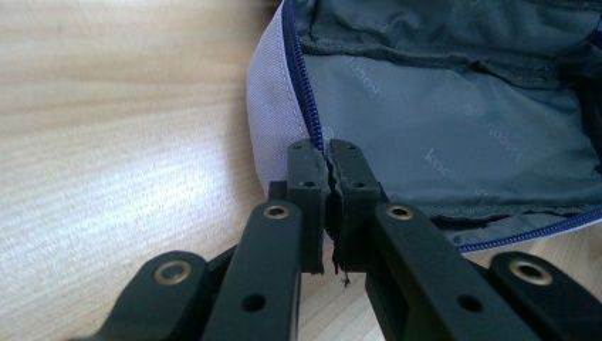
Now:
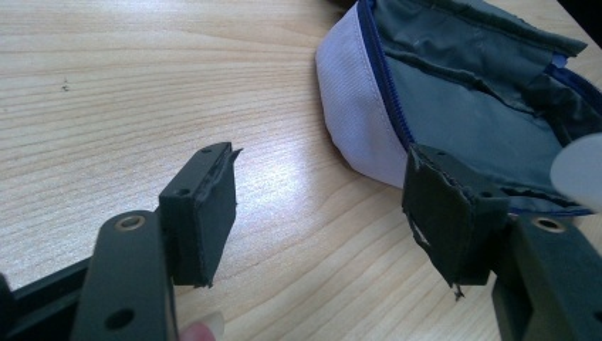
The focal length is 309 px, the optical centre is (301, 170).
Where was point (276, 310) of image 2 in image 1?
out of view
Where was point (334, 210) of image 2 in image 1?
hidden
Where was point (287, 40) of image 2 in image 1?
[214, 76]
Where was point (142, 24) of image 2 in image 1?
[15, 74]
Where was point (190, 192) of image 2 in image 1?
on the gripper
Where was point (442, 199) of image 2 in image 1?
on the gripper
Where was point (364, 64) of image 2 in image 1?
[290, 129]
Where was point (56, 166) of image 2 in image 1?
out of view
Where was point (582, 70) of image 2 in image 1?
hidden
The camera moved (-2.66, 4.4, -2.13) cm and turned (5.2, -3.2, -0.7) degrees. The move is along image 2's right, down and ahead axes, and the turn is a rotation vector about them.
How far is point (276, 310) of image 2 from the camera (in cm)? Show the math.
In image 1: out of view, so can't triangulate
Estimated depth ≈ 11.6 cm
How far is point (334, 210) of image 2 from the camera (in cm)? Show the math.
In image 1: hidden, so can't triangulate
Estimated depth ≈ 14.5 cm
